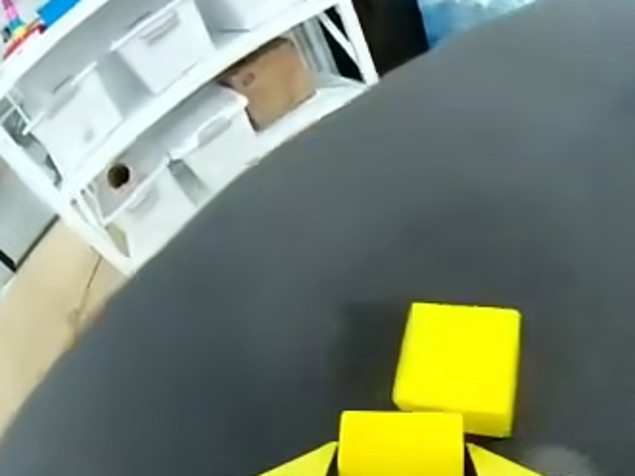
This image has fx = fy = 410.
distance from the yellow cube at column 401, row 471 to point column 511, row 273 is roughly 8.9 cm
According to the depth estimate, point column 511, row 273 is 13.8 cm from the camera.
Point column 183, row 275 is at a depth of 21.7 cm.
